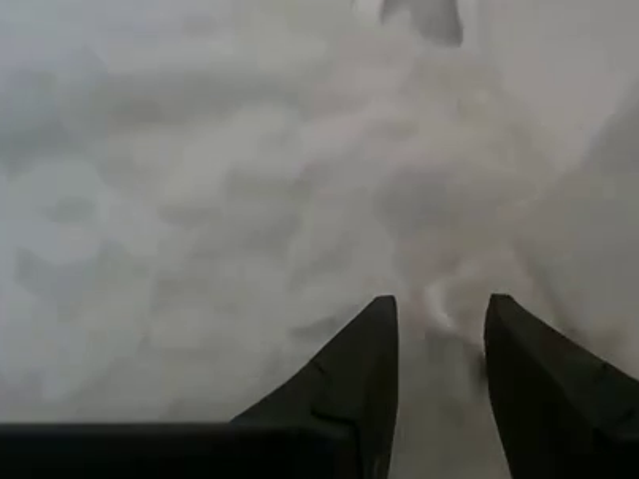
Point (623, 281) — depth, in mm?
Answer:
About 120 mm from the camera.
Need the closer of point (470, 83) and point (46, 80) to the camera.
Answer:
Point (46, 80) is nearer the lens.
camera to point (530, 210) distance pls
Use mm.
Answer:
Approximately 121 mm.
